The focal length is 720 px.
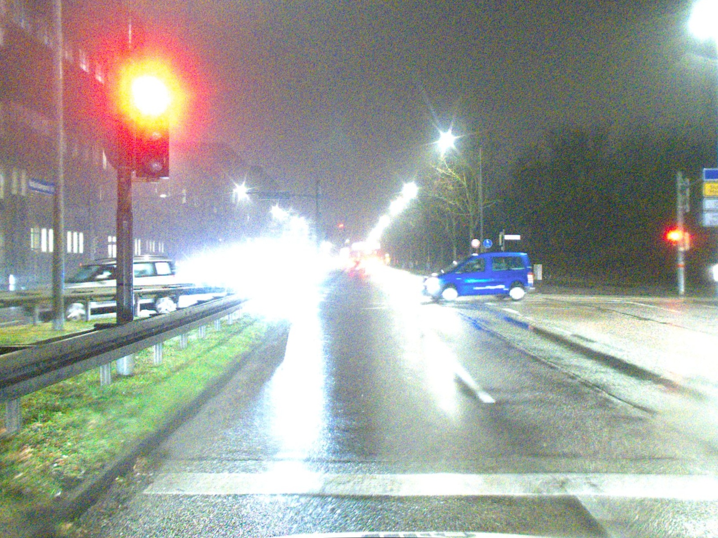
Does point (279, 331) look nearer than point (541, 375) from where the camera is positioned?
No

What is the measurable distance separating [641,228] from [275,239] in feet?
100

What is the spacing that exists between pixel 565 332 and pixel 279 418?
10.4m

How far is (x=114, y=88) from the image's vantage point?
8.65 m

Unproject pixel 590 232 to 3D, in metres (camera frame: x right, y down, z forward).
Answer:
(20.67, -3.10, 63.96)

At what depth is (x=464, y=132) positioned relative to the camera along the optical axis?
5793 centimetres

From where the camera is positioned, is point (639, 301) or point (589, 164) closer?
point (639, 301)

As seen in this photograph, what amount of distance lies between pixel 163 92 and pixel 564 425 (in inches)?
227

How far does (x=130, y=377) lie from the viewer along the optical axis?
8402 millimetres

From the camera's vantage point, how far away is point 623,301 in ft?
87.7

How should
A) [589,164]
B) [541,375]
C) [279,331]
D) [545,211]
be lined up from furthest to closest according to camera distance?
[545,211] > [589,164] > [279,331] > [541,375]

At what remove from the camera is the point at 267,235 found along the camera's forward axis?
138 ft

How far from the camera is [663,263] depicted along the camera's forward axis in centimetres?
4891

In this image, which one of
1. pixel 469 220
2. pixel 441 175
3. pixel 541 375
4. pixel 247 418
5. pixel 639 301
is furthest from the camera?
pixel 441 175

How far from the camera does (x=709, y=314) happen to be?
20.9 meters

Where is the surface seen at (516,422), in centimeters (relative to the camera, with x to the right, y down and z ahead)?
(156, 145, 713)

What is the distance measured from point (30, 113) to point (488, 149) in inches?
1410

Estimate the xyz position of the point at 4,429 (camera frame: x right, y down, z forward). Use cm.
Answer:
(-276, 119, 574)

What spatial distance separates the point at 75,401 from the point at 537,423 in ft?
14.5

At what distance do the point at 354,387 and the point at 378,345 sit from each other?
4.49 m

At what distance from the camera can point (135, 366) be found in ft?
28.8

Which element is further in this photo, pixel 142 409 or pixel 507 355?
pixel 507 355

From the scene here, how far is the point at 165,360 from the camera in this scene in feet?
31.9
